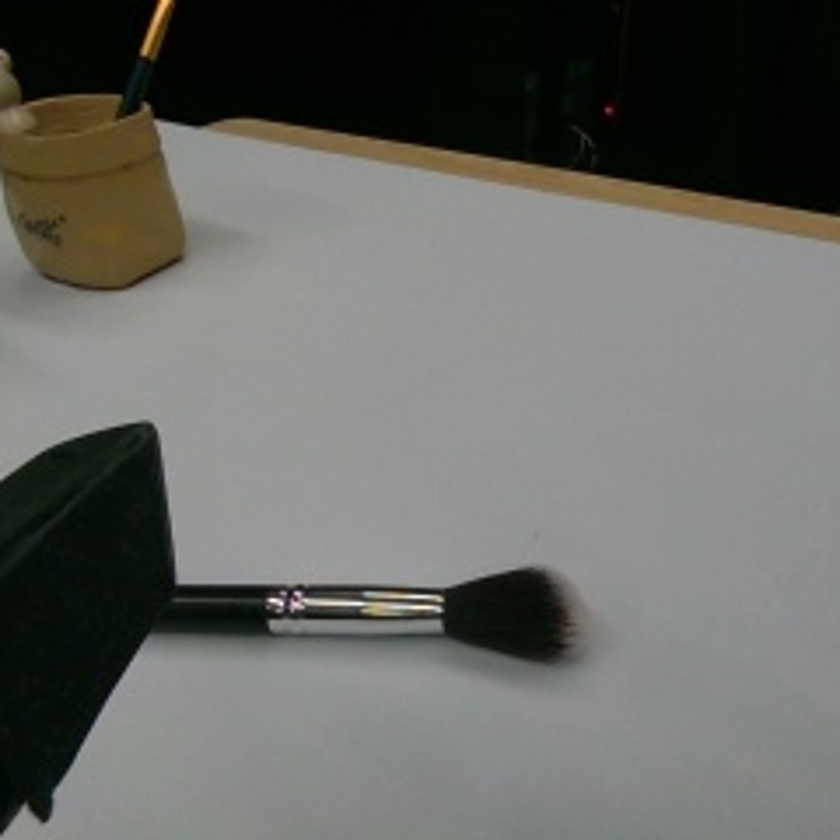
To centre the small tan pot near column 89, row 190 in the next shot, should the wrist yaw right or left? Left
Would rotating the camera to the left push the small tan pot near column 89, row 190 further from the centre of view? No
